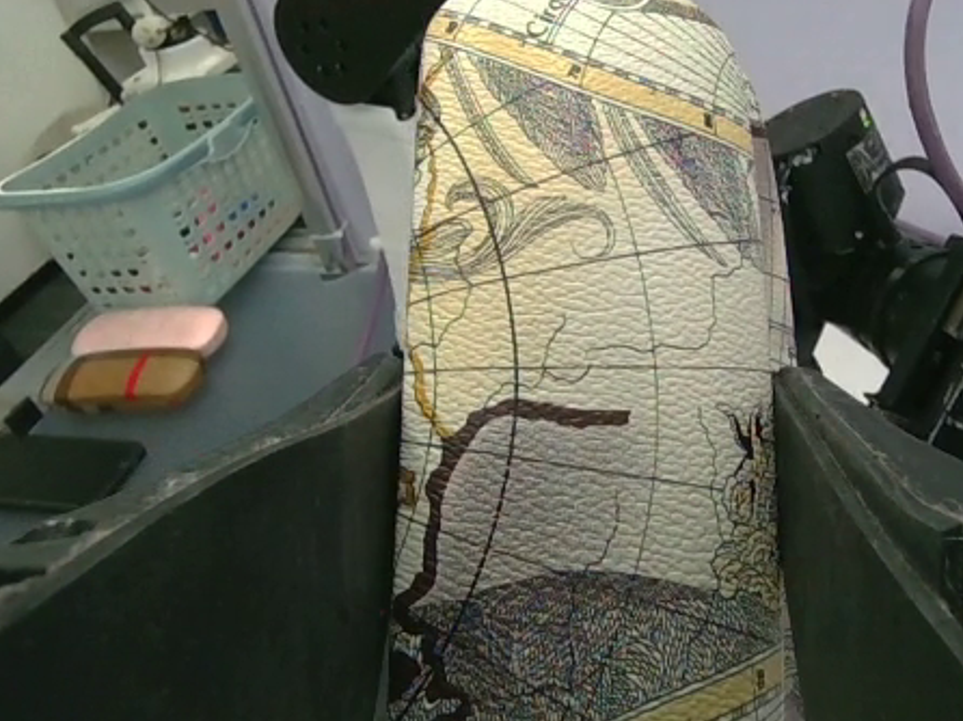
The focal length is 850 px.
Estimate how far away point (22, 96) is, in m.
2.230
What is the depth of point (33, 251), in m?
2.227
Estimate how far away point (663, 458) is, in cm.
12.8
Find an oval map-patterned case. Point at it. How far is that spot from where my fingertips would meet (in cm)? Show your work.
Where the fingertips would meet: pixel (593, 380), depth ≈ 14.9 cm
Oval map-patterned case: pixel (592, 609), depth ≈ 12.1 cm
Ahead = object depth - fingertip depth = 12.1 - 14.9 = -2.8 cm
Right of the fingertips ≈ 0.0 cm
Down from the fingertips ≈ 3.0 cm
Total distance = sqrt(ahead^2 + right^2 + down^2) = sqrt((-2.8)^2 + 0.0^2 + 3.0^2) = 4.1 cm
